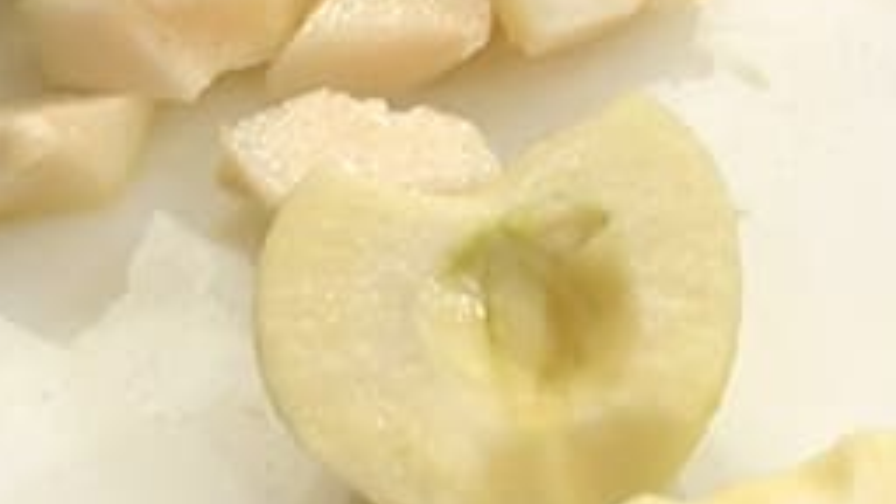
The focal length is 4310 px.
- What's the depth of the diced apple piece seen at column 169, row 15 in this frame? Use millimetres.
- 664 mm.
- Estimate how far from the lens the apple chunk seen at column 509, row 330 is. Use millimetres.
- 600 mm.
